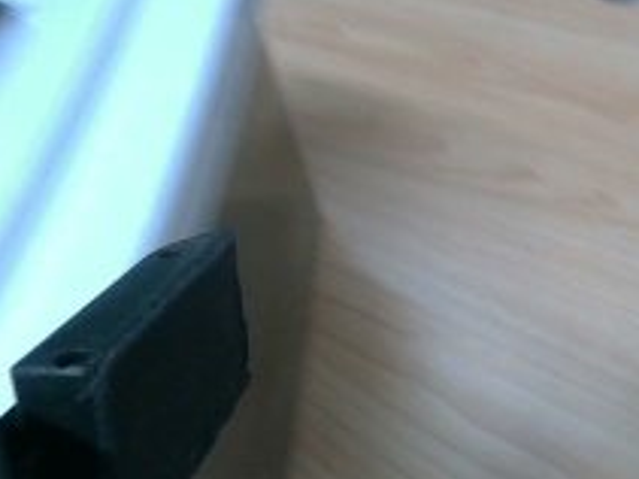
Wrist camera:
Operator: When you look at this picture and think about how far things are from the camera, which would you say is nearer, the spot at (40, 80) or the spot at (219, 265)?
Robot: spot at (219, 265)
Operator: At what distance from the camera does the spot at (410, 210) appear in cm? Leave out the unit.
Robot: 29.4
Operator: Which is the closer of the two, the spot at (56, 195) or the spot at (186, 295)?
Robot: spot at (186, 295)
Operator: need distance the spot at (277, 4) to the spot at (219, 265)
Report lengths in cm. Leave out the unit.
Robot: 39.1
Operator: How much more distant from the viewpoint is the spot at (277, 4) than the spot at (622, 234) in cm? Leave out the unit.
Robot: 19.8
